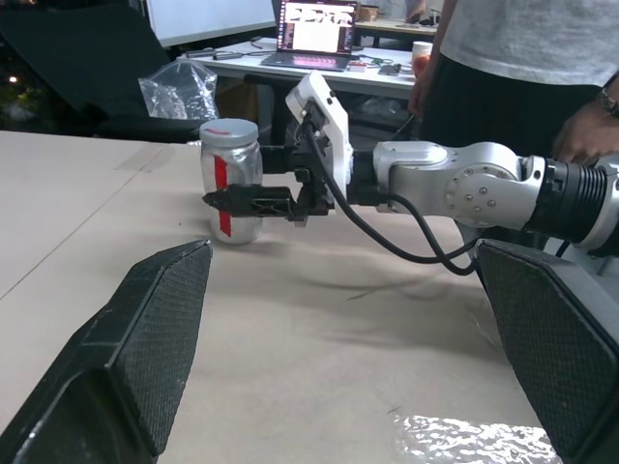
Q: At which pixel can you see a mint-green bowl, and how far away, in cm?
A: Not in this picture.
Q: I want to know how far the person at (522, 57) is from the camera. I need it in cm. Digits only.
A: 71.0
Q: What depth would a depth sensor at the camera report for the spot at pixel (321, 151)? I need it in cm. Digits only.
A: 29.2
Q: closest to cam between the spot at pixel (318, 370) and the spot at pixel (158, 133)?
A: spot at pixel (318, 370)
